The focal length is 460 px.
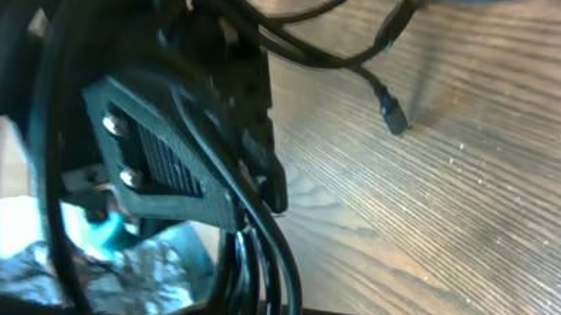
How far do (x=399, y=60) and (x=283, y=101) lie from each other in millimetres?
164

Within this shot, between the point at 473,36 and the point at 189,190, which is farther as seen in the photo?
the point at 473,36

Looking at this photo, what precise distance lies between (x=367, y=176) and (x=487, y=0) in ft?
0.438

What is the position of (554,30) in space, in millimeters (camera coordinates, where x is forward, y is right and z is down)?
(170, 104, -48)

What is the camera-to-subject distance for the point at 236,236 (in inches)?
5.38

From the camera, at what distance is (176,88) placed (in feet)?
0.428

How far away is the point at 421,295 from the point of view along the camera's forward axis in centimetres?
26.0

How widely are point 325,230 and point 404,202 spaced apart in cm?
10.7

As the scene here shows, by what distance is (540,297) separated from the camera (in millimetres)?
187

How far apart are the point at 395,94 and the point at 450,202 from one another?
71 mm

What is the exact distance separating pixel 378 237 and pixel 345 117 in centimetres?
8.4

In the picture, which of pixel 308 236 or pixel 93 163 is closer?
pixel 93 163

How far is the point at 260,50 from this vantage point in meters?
0.184

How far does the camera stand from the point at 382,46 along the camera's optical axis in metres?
0.262

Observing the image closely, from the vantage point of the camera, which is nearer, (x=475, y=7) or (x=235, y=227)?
(x=235, y=227)

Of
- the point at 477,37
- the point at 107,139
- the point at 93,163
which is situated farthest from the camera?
the point at 477,37

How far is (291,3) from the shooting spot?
1.203 ft

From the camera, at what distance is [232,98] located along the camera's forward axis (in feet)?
0.440

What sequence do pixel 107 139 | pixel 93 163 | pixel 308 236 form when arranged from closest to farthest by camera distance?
pixel 107 139
pixel 93 163
pixel 308 236

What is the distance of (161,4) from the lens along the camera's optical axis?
0.476 feet

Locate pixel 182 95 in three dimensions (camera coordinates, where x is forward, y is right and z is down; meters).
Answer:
(0.130, -0.027, -0.017)

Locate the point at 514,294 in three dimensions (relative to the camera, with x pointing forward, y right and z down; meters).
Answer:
(0.199, 0.107, 0.062)

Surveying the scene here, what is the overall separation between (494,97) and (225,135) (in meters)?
0.132
